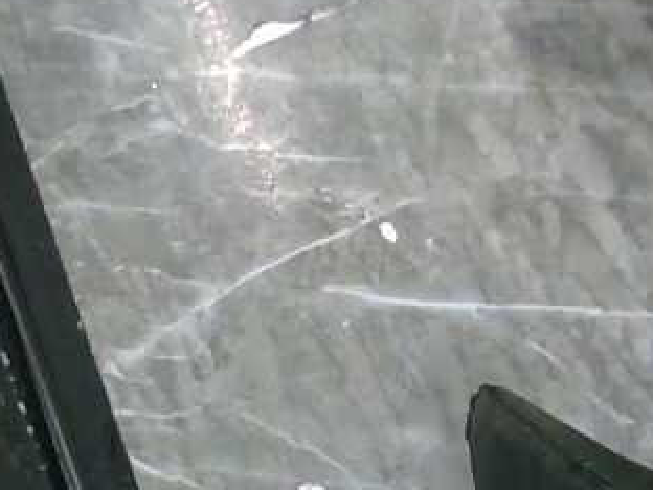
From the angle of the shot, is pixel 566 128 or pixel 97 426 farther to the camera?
pixel 97 426

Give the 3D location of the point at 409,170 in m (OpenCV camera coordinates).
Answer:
(0.030, -0.027, 0.308)

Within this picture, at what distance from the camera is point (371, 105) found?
0.310 meters

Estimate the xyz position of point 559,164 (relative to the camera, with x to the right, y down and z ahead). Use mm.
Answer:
(81, -28, 297)

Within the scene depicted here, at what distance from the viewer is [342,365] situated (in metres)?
0.316

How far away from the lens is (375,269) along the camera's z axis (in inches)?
12.27

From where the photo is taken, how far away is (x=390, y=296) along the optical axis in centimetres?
31.1

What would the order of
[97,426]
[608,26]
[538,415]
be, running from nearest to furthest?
[538,415] → [608,26] → [97,426]

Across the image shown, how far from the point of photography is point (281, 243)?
1.047 feet

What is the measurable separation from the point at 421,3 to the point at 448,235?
8.4 cm

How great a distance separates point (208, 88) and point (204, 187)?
0.125ft

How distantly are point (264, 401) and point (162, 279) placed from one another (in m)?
0.064

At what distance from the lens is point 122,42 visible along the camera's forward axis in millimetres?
330

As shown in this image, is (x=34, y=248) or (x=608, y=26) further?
(x=34, y=248)

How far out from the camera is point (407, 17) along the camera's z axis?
306 mm

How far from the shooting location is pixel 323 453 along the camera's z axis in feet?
1.045

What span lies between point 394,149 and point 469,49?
0.143 feet

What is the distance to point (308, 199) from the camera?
0.316 m

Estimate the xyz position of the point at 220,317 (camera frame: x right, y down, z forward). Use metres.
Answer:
(-0.042, 0.029, 0.326)

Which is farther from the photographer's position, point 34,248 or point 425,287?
point 34,248

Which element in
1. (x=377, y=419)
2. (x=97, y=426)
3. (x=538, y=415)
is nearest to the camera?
(x=538, y=415)

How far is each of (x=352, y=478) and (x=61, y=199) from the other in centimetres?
16.5

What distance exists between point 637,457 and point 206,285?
171 millimetres
